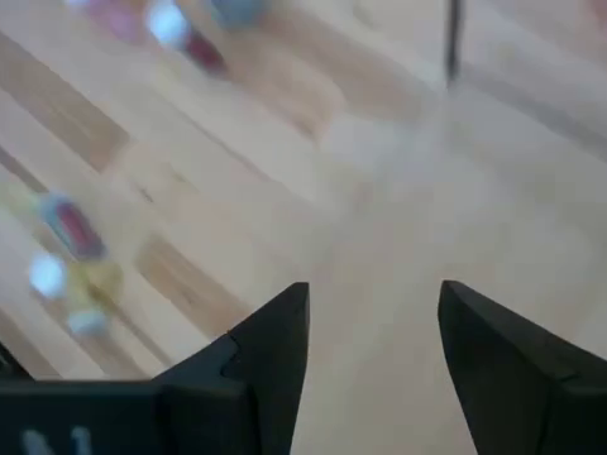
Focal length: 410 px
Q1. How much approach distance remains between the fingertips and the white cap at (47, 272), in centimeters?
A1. 17.1 cm

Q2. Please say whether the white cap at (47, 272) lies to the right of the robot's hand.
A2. No

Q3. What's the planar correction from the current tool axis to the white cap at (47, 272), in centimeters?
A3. 22.2 cm to the left, 7.7 cm down

